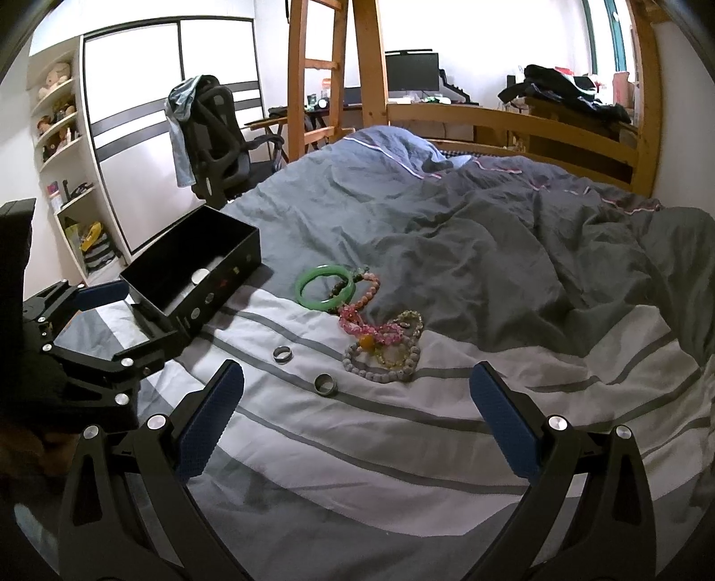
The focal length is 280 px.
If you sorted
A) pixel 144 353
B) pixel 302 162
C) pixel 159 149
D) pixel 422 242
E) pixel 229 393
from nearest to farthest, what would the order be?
pixel 229 393 < pixel 144 353 < pixel 422 242 < pixel 302 162 < pixel 159 149

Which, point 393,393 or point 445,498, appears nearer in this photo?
point 445,498

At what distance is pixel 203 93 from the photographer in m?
1.009

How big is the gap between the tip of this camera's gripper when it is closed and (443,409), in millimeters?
108

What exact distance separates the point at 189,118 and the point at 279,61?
1.559 metres

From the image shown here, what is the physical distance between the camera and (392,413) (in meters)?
0.201

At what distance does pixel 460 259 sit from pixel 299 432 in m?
0.279

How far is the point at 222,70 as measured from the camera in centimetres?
169.1

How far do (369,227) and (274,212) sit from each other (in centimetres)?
16.7

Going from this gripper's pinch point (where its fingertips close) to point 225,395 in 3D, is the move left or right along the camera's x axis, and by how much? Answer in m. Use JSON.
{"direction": "left", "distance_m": 0.049}

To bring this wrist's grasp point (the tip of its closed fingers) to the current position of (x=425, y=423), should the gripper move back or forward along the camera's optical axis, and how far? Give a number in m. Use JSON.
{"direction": "forward", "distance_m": 0.057}

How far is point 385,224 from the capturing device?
0.450m

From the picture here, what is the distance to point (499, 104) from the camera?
1.500 meters

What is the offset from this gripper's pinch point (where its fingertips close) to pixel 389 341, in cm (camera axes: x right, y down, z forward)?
(3.0, 1.5, 14.4)

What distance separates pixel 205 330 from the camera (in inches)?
11.70

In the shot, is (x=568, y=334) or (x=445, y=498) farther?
(x=568, y=334)

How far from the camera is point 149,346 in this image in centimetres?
12.4

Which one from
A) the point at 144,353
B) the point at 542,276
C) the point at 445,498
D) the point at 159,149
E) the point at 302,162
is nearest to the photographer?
the point at 144,353

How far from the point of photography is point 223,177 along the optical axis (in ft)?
4.425

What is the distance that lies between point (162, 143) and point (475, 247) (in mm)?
2299

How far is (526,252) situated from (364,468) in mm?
316

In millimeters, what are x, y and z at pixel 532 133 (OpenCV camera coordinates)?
(602, -537, 699)

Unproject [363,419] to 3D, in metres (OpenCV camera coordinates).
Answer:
(0.004, 0.106, 0.207)

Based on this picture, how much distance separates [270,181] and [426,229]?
1.118 feet

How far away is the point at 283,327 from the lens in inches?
11.76

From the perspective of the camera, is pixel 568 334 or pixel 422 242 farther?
pixel 422 242

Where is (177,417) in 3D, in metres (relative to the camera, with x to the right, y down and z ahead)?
(-0.055, 0.039, 0.064)
